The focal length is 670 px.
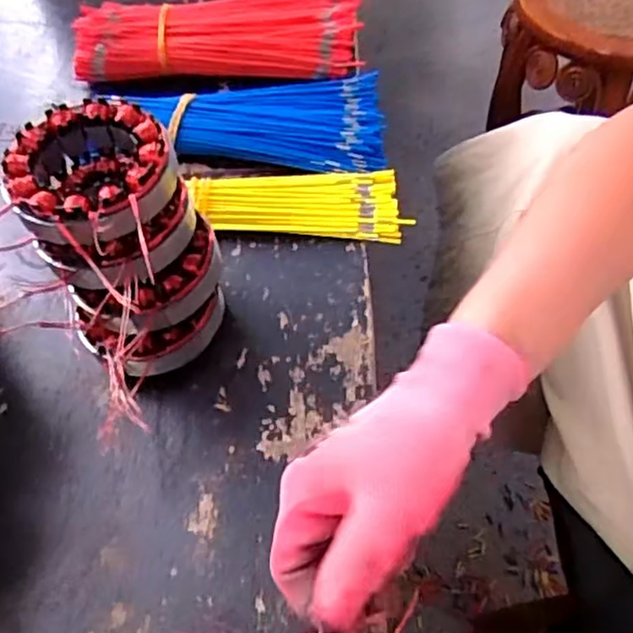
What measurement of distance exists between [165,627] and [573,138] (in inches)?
17.16

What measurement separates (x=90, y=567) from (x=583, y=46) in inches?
33.42

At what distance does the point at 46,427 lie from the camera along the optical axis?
409 millimetres

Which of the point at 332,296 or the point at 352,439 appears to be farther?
the point at 332,296

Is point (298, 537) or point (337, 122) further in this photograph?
point (337, 122)

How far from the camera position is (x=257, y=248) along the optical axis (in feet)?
1.547

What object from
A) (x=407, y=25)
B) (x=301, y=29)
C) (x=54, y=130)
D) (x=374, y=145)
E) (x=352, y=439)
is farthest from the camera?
(x=407, y=25)

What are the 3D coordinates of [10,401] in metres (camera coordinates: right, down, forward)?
(-0.189, 0.052, 0.419)

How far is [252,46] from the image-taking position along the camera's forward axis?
0.554 metres

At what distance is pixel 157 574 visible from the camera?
35.0 centimetres

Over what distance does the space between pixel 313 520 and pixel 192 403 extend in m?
0.141

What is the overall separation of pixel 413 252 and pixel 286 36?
0.637m

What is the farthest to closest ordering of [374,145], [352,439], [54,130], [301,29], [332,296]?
1. [301,29]
2. [374,145]
3. [332,296]
4. [54,130]
5. [352,439]

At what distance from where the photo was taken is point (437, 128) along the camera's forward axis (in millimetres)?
1317

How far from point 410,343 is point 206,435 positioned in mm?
677

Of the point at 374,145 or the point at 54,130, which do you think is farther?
the point at 374,145

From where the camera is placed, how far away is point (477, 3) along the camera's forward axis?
166.7 cm

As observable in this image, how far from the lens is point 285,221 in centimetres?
47.2

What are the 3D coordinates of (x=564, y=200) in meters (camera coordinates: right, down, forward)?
(0.124, -0.058, 0.334)

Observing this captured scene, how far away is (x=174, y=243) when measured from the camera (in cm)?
37.1

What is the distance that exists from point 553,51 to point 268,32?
50.5cm

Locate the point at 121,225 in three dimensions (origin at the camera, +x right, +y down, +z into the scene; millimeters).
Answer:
(-100, -47, 346)

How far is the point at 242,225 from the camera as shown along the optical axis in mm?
471
